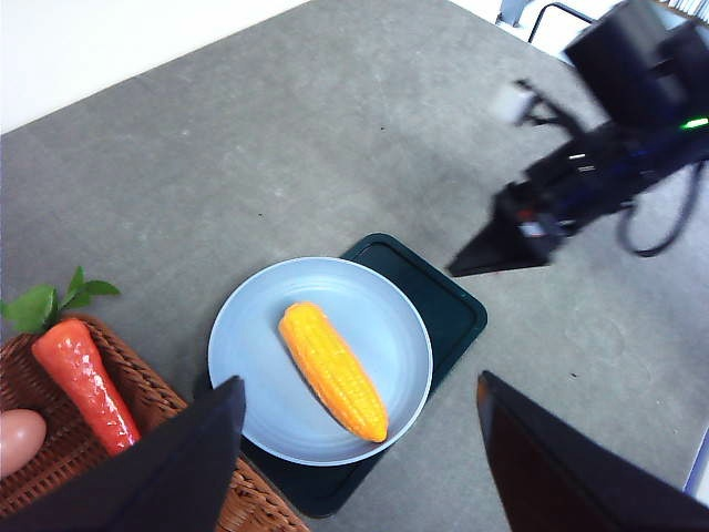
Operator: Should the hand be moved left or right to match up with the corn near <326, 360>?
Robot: left
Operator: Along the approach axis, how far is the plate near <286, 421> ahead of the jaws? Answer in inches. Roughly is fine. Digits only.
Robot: 10
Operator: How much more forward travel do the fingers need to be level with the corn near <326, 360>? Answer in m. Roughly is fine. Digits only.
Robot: 0.28
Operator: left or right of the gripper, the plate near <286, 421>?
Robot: left
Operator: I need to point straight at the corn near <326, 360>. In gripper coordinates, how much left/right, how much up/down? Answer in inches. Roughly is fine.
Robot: 1 left / 6 down
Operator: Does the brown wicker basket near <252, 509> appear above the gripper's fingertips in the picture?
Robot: no
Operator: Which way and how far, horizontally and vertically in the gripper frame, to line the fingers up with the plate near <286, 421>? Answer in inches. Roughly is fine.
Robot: 3 left / 8 down
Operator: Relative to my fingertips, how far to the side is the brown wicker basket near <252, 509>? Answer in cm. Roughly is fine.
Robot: 8 left
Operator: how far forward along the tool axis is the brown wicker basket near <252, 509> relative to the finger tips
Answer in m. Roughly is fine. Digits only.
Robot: 0.17
